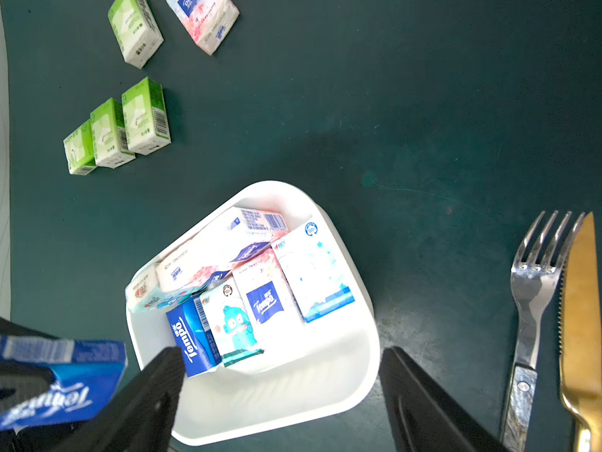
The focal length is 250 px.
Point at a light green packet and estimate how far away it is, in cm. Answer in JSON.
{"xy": [144, 101], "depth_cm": 31.5}
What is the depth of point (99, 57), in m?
0.41
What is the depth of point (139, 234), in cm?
36.3
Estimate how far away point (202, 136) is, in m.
0.31
